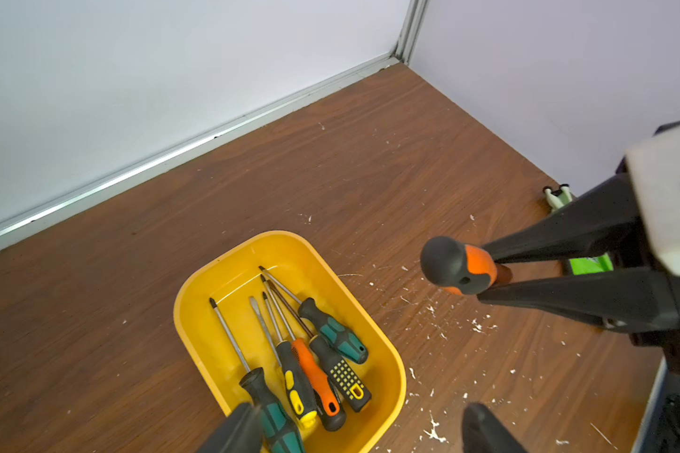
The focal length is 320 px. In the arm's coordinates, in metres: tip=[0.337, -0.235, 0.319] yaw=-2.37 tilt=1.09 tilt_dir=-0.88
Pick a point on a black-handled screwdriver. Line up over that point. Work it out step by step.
Black-handled screwdriver: at (280, 429)
Where the gripper would land: (311, 448)
Error right in the image ≈ -0.033 m
Error up in the image ≈ 0.014 m
Image right, in the arm's axes = (cos(yaw), sin(yaw)) = (cos(-2.37), sin(-2.37)) = (-0.717, -0.697)
Image up, in the arm's axes = (-sin(yaw), cos(yaw)) = (0.697, -0.717)
Move = error right * image right + error up * image up = -0.033 * (-0.717, -0.697) + 0.014 * (0.697, -0.717) = (0.033, 0.013) m
Goal = tip + move = (0.337, -0.235) + (0.033, 0.013) = (0.370, -0.222) m
Length of the move = sqrt(0.033^2 + 0.013^2) = 0.035 m
Lined up to begin with (within 0.02 m)? 0.035 >= 0.02, so no
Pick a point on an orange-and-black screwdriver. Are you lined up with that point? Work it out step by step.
Orange-and-black screwdriver: at (459, 266)
Where the gripper would land: (311, 448)
Error right in the image ≈ 0.049 m
Error up in the image ≈ 0.054 m
Image right, in the arm's axes = (cos(yaw), sin(yaw)) = (cos(-2.37), sin(-2.37)) = (-0.717, -0.697)
Image up, in the arm's axes = (-sin(yaw), cos(yaw)) = (0.697, -0.717)
Move = error right * image right + error up * image up = 0.049 * (-0.717, -0.697) + 0.054 * (0.697, -0.717) = (0.003, -0.073) m
Goal = tip + move = (0.337, -0.235) + (0.003, -0.073) = (0.340, -0.308) m
Length of the move = sqrt(0.003^2 + (-0.073)^2) = 0.073 m
Lined up (within 0.02 m)? 0.073 >= 0.02, so no
